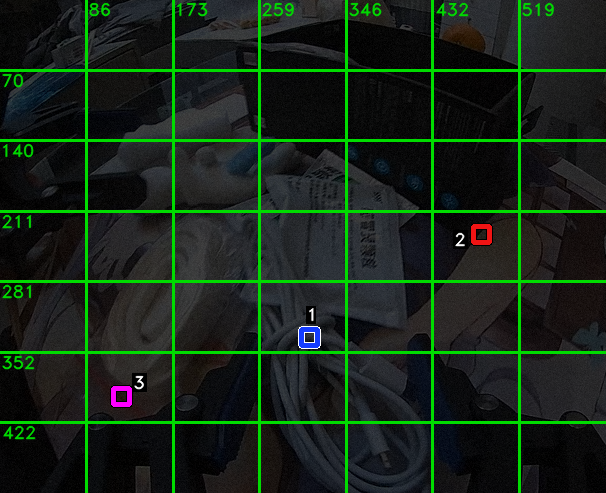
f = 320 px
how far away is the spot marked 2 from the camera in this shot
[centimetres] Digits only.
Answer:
15.9
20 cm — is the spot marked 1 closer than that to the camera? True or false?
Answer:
True
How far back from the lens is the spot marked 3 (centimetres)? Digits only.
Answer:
11.7
